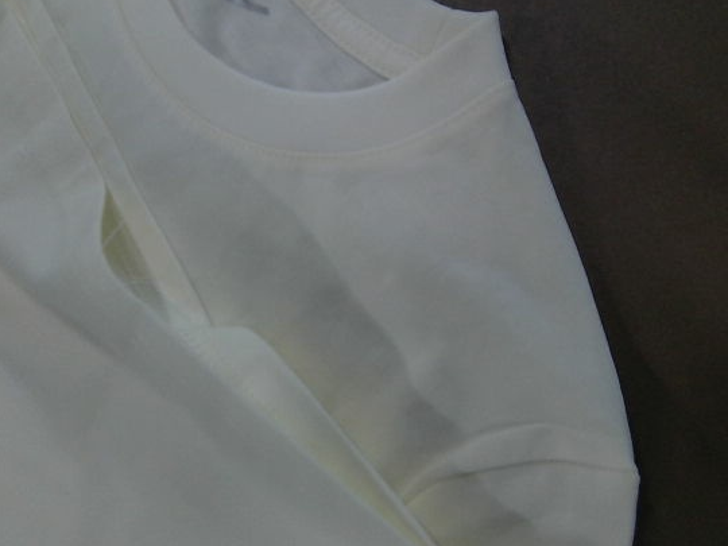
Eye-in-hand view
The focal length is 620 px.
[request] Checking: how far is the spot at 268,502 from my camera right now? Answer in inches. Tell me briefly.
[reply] The depth of the spot at 268,502 is 7.9 in.
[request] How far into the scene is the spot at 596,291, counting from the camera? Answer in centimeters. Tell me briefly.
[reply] The camera sees the spot at 596,291 at a depth of 17.4 cm.
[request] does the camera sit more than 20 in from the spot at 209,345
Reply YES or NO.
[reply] NO.
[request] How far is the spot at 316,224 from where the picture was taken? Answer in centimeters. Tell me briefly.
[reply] Relative to the camera, the spot at 316,224 sits at a depth of 20.5 cm.
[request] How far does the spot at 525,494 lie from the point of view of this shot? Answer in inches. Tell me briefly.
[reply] Seen from the camera, the spot at 525,494 lies at a depth of 6.9 in.
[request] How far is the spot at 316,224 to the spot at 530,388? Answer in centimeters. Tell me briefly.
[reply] The distance from the spot at 316,224 to the spot at 530,388 is 8.5 cm.
